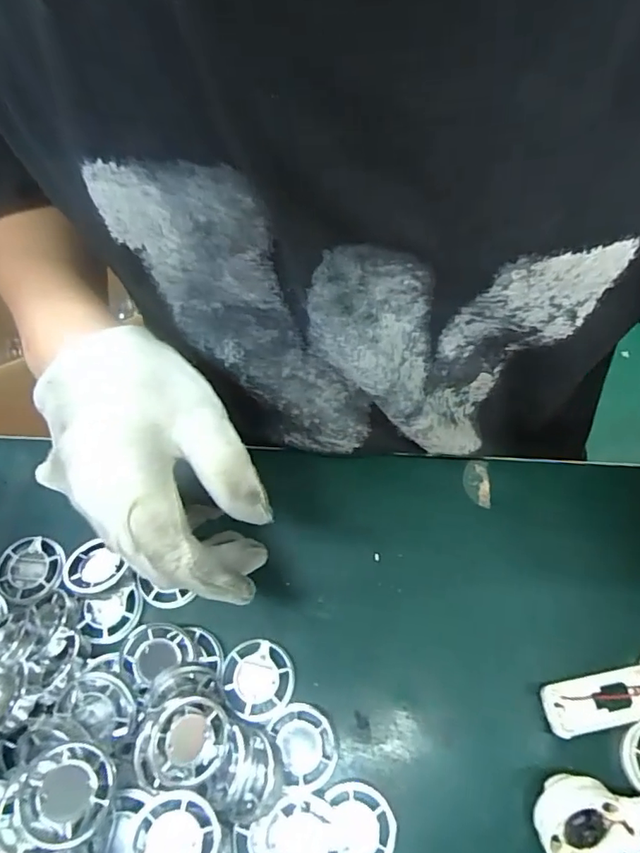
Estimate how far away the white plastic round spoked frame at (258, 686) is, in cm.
28.3
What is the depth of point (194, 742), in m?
0.25
